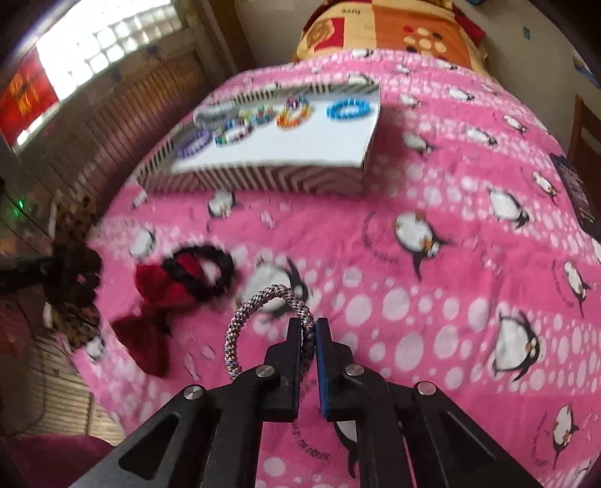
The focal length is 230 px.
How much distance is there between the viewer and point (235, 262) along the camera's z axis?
0.619 ft

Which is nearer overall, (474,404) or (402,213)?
(474,404)

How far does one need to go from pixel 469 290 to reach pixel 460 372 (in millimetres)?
58

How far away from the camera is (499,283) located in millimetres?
129

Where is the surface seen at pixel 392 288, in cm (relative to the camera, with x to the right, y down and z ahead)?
(6.1, 1.5, 14.9)

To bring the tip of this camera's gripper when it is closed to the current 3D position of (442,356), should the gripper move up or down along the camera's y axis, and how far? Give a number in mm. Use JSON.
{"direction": "down", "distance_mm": 20}

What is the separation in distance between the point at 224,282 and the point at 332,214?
10.4 cm

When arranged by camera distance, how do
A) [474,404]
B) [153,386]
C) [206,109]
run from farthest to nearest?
[206,109] > [153,386] > [474,404]

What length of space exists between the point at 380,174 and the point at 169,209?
250 millimetres

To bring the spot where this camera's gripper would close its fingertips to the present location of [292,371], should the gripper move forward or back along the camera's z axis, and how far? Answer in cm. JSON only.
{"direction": "back", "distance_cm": 4.8}

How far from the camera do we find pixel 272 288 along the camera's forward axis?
131 millimetres

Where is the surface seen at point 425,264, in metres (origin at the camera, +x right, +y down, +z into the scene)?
(0.088, -0.001, 0.151)

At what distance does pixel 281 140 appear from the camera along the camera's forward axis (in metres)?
0.267

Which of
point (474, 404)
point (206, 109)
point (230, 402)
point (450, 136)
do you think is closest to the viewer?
point (230, 402)

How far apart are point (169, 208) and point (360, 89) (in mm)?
323

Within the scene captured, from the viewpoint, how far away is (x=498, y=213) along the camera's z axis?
15.5cm

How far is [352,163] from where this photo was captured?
6.31 inches

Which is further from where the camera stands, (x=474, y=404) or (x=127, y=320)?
(x=127, y=320)

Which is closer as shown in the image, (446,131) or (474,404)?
(474,404)

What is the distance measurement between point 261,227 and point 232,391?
0.155 metres

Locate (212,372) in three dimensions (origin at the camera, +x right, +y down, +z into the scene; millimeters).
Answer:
(-65, 76, 145)

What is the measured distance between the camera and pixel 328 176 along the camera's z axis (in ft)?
0.586

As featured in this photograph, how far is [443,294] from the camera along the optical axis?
13.8 centimetres

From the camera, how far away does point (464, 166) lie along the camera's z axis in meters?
0.190

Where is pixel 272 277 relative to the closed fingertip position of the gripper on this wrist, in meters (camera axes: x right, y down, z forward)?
(-0.024, -0.028, 0.045)

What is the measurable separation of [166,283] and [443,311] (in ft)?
0.716

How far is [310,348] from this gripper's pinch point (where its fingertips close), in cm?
1.8
